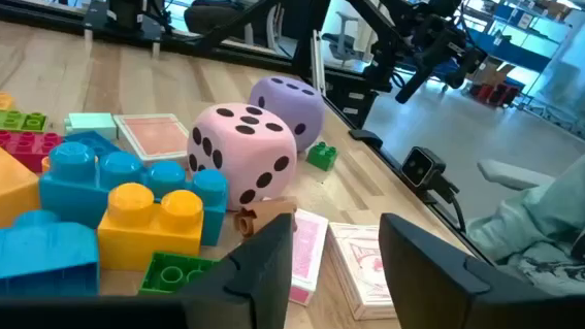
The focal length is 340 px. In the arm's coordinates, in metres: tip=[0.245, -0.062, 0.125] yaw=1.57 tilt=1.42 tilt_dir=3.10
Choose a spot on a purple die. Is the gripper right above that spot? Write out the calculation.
Purple die: at (282, 95)
Spot straight below the gripper: below the picture
Gap right in the picture ≈ -0.031 m
Gap up in the picture ≈ 0.313 m
Picture right, in the arm's axes = (cos(yaw), sin(yaw)) = (cos(1.57), sin(1.57)) = (0.001, 1.000)
Picture up, in the arm's axes = (-sin(yaw), cos(yaw)) = (-1.000, 0.001)
Move = gap right × picture right + gap up × picture up = -0.031 × (0.001, 1.000) + 0.313 × (-1.000, 0.001) = (-0.313, -0.031) m
Target = tip + move = (0.245, -0.062) + (-0.313, -0.031) = (-0.068, -0.093) m
Distance to move = √((-0.313)² + (-0.031)²) = 0.315 m
Lined up (within 0.02 m)? 0.315 ≥ 0.02, so no
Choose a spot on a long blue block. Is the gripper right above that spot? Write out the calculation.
Long blue block: at (38, 258)
Spot straight below the gripper: below the picture
Gap right in the picture ≈ -0.135 m
Gap up in the picture ≈ 0.046 m
Picture right, in the arm's axes = (cos(yaw), sin(yaw)) = (cos(1.57), sin(1.57)) = (0.001, 1.000)
Picture up, in the arm's axes = (-sin(yaw), cos(yaw)) = (-1.000, 0.001)
Move = gap right × picture right + gap up × picture up = -0.135 × (0.001, 1.000) + 0.046 × (-1.000, 0.001) = (-0.046, -0.135) m
Target = tip + move = (0.245, -0.062) + (-0.046, -0.135) = (0.199, -0.197) m
Distance to move = √((-0.046)² + (-0.135)²) = 0.143 m
Lined up (within 0.02 m)? 0.143 ≥ 0.02, so no
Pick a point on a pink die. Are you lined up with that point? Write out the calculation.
Pink die: at (240, 140)
Spot straight below the gripper: below the picture
Gap right in the picture ≈ -0.054 m
Gap up in the picture ≈ 0.169 m
Picture right, in the arm's axes = (cos(yaw), sin(yaw)) = (cos(1.57), sin(1.57)) = (0.001, 1.000)
Picture up, in the arm's axes = (-sin(yaw), cos(yaw)) = (-1.000, 0.001)
Move = gap right × picture right + gap up × picture up = -0.054 × (0.001, 1.000) + 0.169 × (-1.000, 0.001) = (-0.169, -0.054) m
Target = tip + move = (0.245, -0.062) + (-0.169, -0.054) = (0.076, -0.116) m
Distance to move = √((-0.169)² + (-0.054)²) = 0.177 m
Lined up (within 0.02 m)? 0.177 ≥ 0.02, so no
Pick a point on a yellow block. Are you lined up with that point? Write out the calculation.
Yellow block: at (144, 227)
Spot straight below the gripper: below the picture
Gap right in the picture ≈ -0.095 m
Gap up in the picture ≈ 0.083 m
Picture right, in the arm's axes = (cos(yaw), sin(yaw)) = (cos(1.57), sin(1.57)) = (0.001, 1.000)
Picture up, in the arm's axes = (-sin(yaw), cos(yaw)) = (-1.000, 0.001)
Move = gap right × picture right + gap up × picture up = -0.095 × (0.001, 1.000) + 0.083 × (-1.000, 0.001) = (-0.083, -0.095) m
Target = tip + move = (0.245, -0.062) + (-0.083, -0.095) = (0.162, -0.157) m
Distance to move = √((-0.083)² + (-0.095)²) = 0.126 m
Lined up (within 0.02 m)? 0.126 ≥ 0.02, so no
